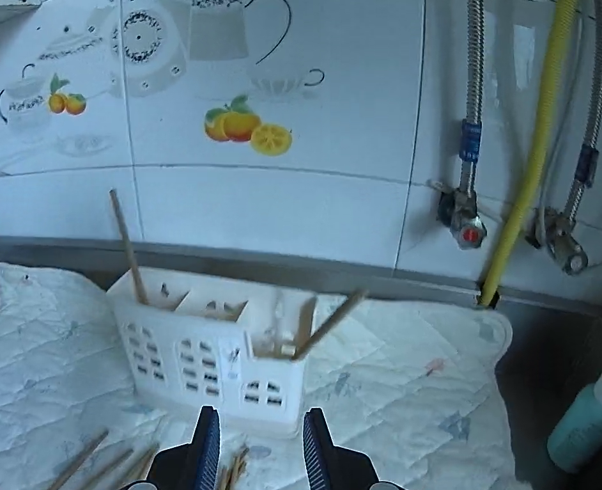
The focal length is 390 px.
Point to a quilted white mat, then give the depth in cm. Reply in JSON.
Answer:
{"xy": [386, 397], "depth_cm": 42.6}

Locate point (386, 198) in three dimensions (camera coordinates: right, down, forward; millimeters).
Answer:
(96, -54, 438)

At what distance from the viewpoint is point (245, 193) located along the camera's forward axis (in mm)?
460

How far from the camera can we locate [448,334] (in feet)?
1.500

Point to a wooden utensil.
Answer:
(332, 324)

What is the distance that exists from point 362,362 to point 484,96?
347 millimetres

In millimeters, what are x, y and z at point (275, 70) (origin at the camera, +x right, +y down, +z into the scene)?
(-22, -189, 392)

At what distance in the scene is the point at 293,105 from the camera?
408 mm

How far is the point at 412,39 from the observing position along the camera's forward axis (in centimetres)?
35.7

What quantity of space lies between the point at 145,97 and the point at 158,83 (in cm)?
2.4

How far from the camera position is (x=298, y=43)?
0.376 meters

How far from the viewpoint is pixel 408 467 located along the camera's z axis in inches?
13.35

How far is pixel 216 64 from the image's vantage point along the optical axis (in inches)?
15.57

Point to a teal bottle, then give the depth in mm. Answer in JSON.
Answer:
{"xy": [585, 416], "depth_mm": 316}

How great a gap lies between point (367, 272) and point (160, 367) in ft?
0.851

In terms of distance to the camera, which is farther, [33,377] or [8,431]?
[33,377]

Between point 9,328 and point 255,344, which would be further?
point 9,328

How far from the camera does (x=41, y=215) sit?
508 mm

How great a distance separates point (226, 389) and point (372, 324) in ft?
0.655

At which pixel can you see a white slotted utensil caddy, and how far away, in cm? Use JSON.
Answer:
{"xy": [209, 355], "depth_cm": 33.2}

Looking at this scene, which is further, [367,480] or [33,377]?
[33,377]
